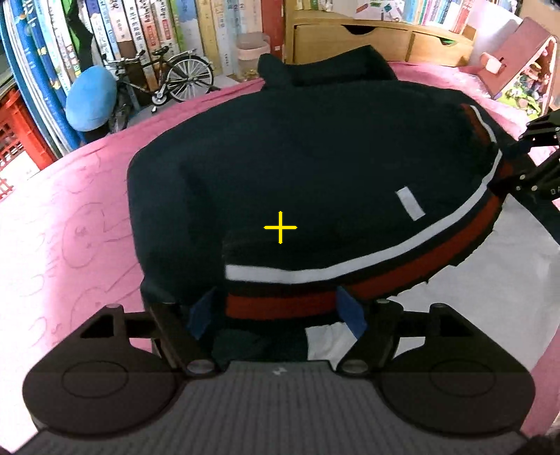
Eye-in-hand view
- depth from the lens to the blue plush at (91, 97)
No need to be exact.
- About 202 millimeters.
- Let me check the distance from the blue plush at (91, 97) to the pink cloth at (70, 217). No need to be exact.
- It comes to 130 millimeters.
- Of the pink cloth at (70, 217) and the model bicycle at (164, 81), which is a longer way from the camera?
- The model bicycle lies farther out.
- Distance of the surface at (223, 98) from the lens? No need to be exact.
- That's 282 millimeters.
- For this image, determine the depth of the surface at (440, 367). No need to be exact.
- About 51 millimeters.
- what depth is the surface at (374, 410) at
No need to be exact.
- I'd say 43 millimeters.
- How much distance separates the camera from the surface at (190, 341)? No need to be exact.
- Around 70 millimeters.
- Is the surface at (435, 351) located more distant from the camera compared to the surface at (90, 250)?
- no
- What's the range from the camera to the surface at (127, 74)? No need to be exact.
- The surface at (127, 74) sits about 248 millimeters away.
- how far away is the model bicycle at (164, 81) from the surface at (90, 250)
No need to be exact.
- Best guess: 222 millimeters.
